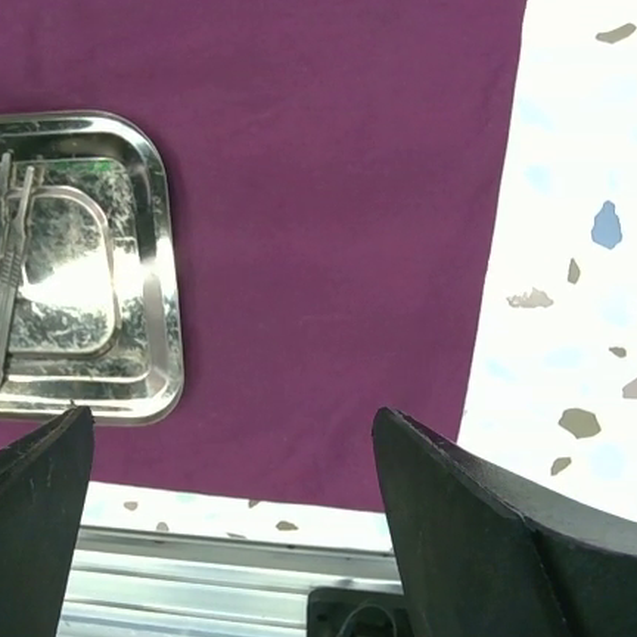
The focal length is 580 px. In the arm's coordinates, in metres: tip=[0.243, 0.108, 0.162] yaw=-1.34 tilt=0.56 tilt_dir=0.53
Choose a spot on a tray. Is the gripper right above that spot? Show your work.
Tray: at (152, 236)
Going straight down, the gripper lands at: (290, 285)
Offset right in the image ≈ -0.068 m
Offset up in the image ≈ 0.023 m
Image right, in the arm's axes = (cos(yaw), sin(yaw)) = (cos(-1.34), sin(-1.34)) = (0.229, -0.973)
Image up, in the arm's axes = (-sin(yaw), cos(yaw)) = (0.973, 0.229)
Move = offset right × image right + offset up × image up = -0.068 × (0.229, -0.973) + 0.023 × (0.973, 0.229) = (0.007, 0.071) m
Target = tip + move = (0.243, 0.108) + (0.007, 0.071) = (0.250, 0.179) m
Distance to move = √(0.007² + 0.071²) = 0.071 m
Lined up (within 0.02 m)? 0.071 ≥ 0.02, so no
